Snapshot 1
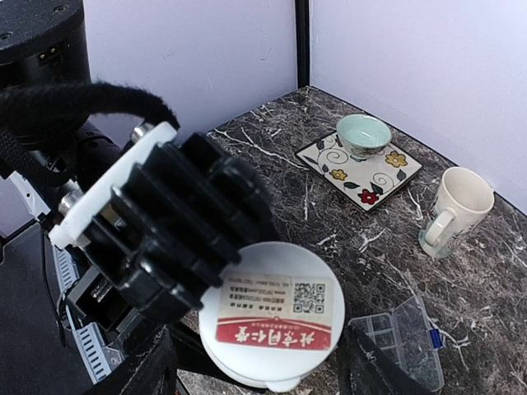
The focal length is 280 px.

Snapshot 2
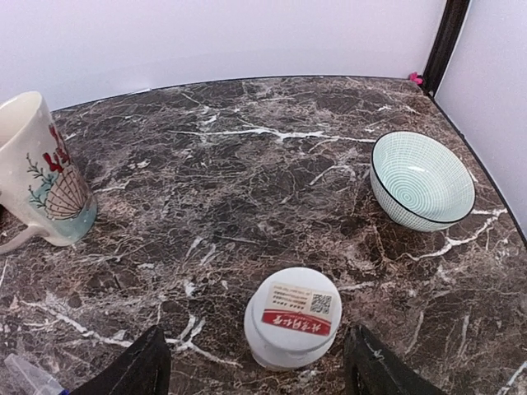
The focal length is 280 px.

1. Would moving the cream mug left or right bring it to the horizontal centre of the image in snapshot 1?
left
